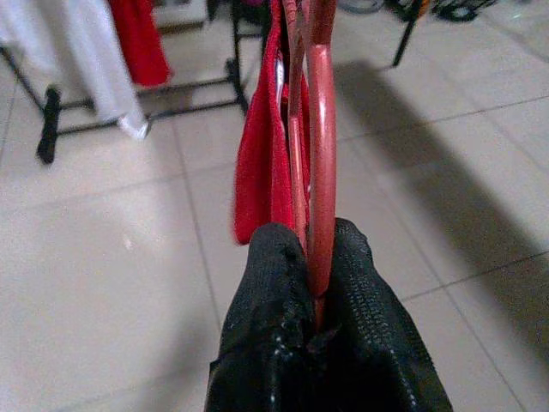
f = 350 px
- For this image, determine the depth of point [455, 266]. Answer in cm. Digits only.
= 86.0
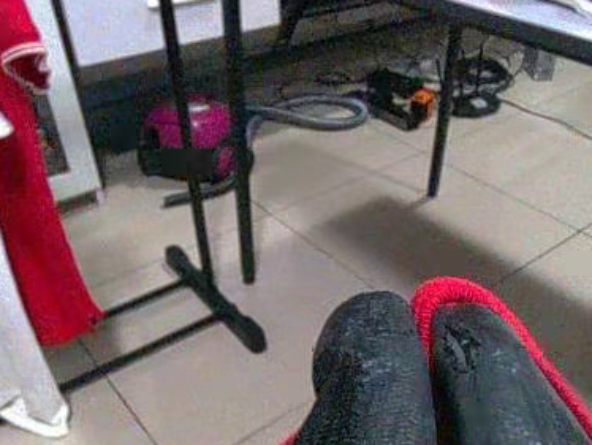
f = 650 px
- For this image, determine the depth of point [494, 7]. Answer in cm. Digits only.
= 62.8
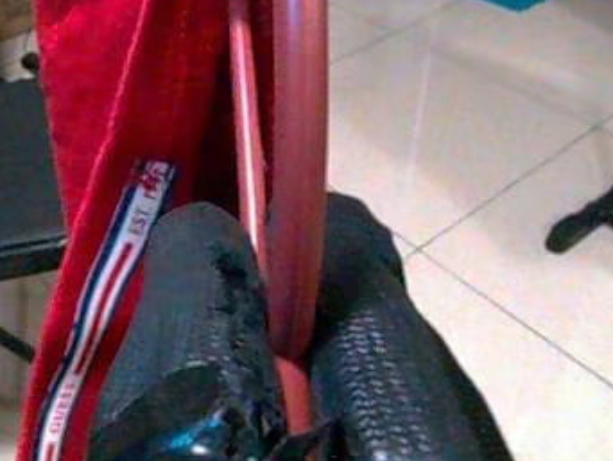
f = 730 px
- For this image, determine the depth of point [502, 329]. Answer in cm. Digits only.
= 112.6
